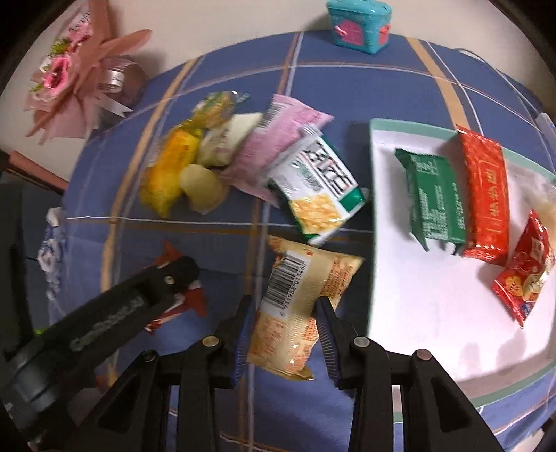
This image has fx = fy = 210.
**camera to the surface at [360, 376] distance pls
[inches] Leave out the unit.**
2.4

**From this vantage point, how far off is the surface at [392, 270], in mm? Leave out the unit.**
144

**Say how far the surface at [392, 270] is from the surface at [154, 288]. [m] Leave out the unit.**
0.151

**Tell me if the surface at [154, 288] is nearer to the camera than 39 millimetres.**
no

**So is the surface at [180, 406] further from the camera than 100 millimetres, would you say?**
no

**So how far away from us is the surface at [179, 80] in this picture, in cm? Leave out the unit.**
28.2

